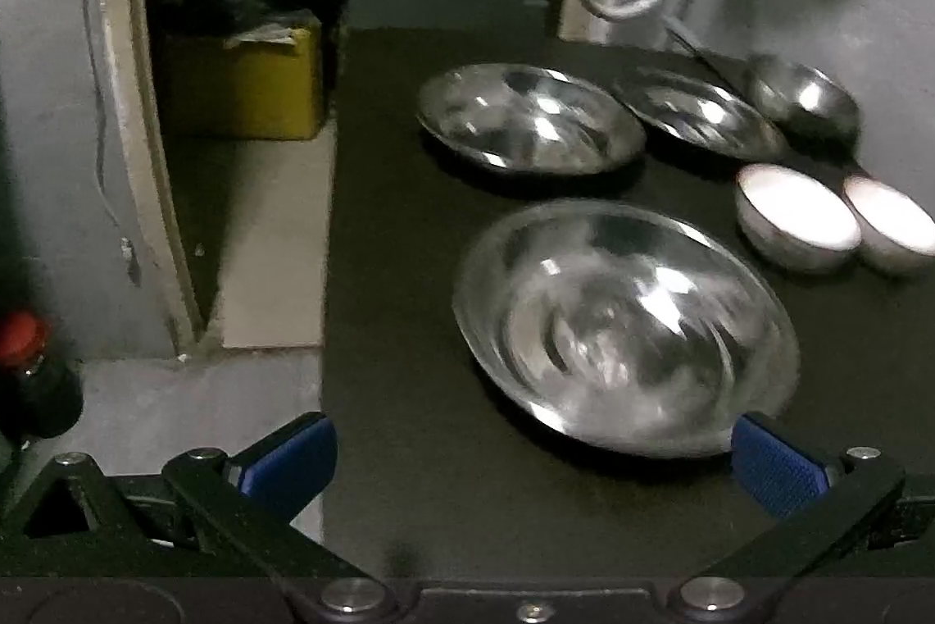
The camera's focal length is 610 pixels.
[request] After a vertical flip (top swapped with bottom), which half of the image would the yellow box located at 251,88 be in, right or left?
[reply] left
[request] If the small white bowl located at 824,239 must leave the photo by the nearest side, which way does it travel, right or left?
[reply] right
